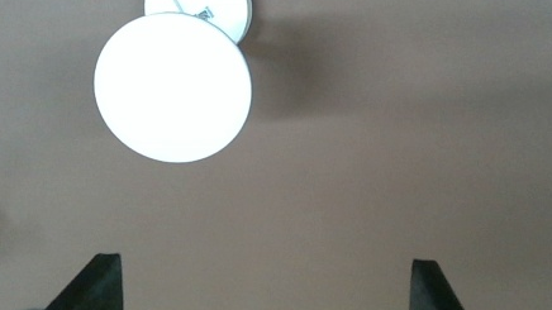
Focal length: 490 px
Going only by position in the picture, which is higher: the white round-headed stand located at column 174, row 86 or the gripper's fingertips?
The white round-headed stand located at column 174, row 86 is higher in the picture.
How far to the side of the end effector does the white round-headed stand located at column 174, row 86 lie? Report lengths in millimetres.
83 mm left, roughly.
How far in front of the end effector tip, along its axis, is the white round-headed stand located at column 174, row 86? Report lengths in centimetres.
21.1 cm ahead.
